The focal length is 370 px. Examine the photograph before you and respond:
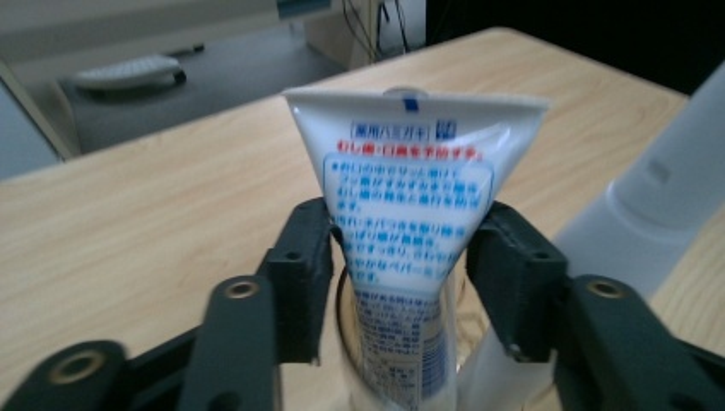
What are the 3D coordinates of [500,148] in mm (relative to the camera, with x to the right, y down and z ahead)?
(31, -13, 84)

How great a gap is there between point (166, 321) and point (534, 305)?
21.3 centimetres

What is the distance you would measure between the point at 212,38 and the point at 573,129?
1.156 m

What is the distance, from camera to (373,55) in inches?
58.12

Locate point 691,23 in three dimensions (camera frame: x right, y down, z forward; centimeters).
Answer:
(58.4, -32.4, 65.6)

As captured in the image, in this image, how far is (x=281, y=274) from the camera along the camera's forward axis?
71 millimetres

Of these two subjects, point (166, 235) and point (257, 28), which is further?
point (257, 28)

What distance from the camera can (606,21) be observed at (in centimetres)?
75.9

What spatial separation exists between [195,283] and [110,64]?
3.671 ft

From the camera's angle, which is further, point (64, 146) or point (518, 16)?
point (64, 146)

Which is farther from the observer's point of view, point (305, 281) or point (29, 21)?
point (29, 21)

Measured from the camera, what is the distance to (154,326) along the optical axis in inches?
8.43

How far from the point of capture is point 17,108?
3.163ft

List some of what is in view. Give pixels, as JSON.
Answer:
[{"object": "white toothpaste tube", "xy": [411, 187]}]

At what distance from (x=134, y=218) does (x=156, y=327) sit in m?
0.101

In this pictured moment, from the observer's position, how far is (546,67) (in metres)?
0.447

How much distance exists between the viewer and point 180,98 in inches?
57.65

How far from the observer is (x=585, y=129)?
0.354 metres
